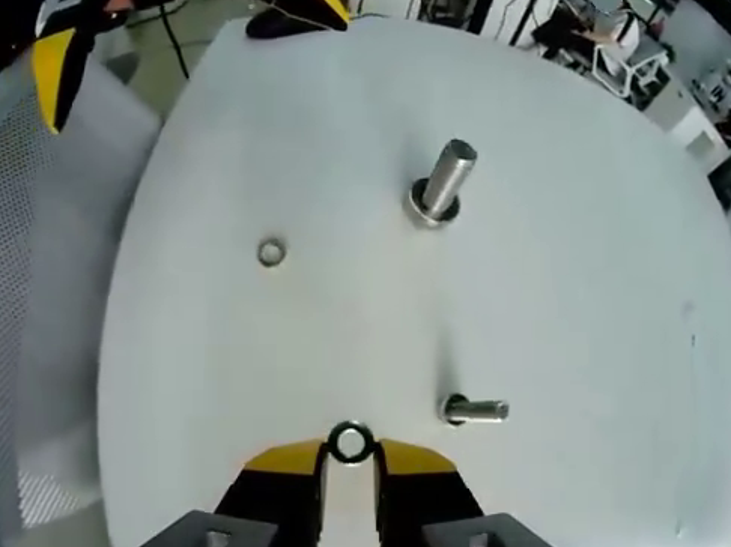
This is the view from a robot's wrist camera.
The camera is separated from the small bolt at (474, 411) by fourteen centimetres.
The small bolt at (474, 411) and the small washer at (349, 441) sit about six centimetres from each other.
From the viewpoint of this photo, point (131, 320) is seventeen centimetres away.
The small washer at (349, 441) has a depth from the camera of twelve centimetres.
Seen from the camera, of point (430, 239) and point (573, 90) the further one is point (573, 90).
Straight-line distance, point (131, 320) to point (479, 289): twenty-three centimetres.
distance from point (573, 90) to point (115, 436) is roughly sixty-seven centimetres
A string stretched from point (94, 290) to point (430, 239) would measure twenty-five centimetres.
